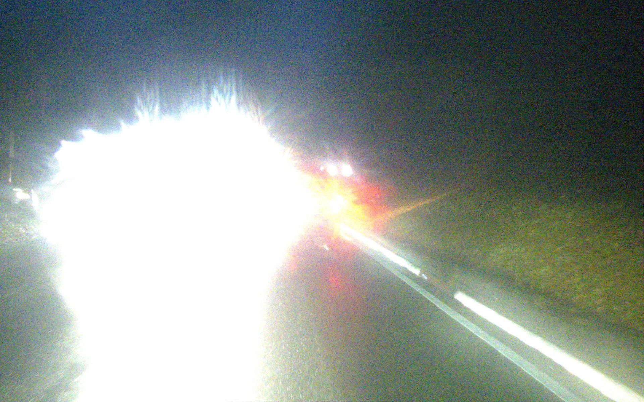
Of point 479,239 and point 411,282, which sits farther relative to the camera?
point 479,239

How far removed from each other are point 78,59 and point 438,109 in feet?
121

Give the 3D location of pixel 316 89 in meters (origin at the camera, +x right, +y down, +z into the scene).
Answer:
(-0.26, -7.14, 76.63)

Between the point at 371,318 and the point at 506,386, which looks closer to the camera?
the point at 506,386

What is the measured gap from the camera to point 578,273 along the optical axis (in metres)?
15.2

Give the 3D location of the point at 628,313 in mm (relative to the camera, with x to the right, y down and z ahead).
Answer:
(3315, 1241, 12358)

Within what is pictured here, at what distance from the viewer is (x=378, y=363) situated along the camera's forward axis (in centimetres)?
948

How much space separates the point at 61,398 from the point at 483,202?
21205mm

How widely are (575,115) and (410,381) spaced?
19088mm

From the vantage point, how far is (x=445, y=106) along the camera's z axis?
48822 mm

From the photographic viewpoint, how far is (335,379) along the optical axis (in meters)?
8.81

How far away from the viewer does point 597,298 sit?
529 inches

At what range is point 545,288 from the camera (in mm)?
15627

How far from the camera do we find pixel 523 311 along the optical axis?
12.1m

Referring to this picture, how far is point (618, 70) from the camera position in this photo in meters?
24.1

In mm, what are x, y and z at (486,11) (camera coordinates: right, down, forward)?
(5483, -6074, 37825)

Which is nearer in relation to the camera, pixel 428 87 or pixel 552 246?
pixel 552 246

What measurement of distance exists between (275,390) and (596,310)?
5.87 metres

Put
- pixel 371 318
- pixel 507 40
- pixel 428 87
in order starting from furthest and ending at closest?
pixel 428 87 > pixel 507 40 > pixel 371 318

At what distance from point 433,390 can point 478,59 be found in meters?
30.3

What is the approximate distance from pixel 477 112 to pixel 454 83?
3590 mm

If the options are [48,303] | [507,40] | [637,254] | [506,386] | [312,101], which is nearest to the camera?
[506,386]

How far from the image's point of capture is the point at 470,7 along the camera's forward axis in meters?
38.2
